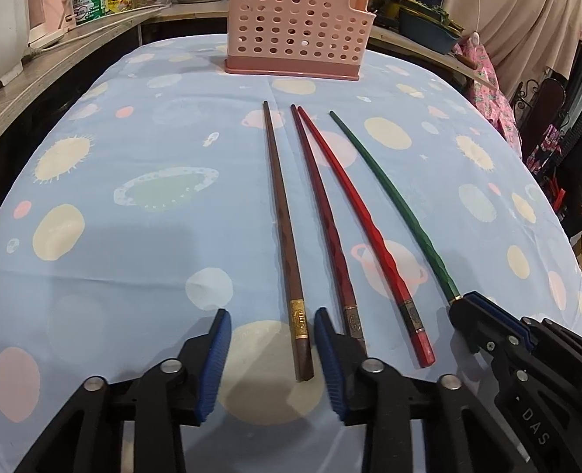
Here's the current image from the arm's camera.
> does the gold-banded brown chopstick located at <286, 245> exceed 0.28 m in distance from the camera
No
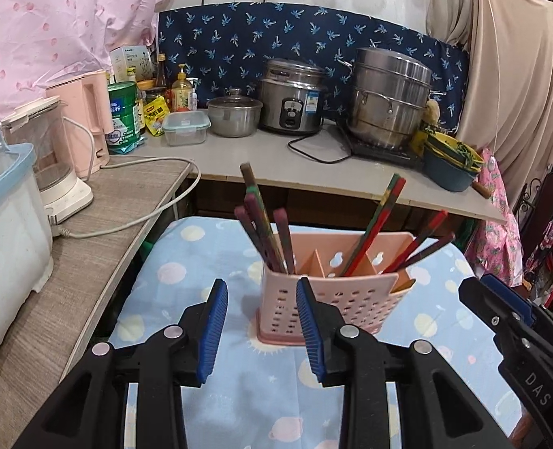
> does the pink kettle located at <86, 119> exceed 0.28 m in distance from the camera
Yes
